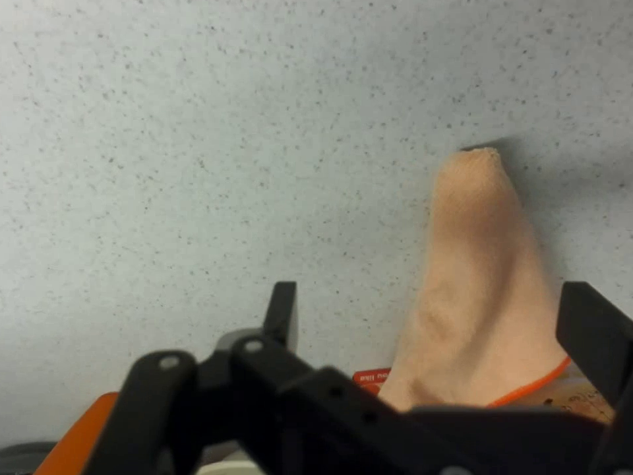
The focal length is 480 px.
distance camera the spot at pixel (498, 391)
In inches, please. Roughly 10.6 inches.
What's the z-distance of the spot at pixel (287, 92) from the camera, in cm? Roughly 23.2 centimetres.
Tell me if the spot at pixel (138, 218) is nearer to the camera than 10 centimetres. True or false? False.
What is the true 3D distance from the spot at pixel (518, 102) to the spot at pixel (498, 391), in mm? Roughly 157 millimetres.
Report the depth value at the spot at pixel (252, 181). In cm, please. Roughly 26.3 centimetres.
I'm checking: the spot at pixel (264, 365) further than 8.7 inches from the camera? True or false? False.
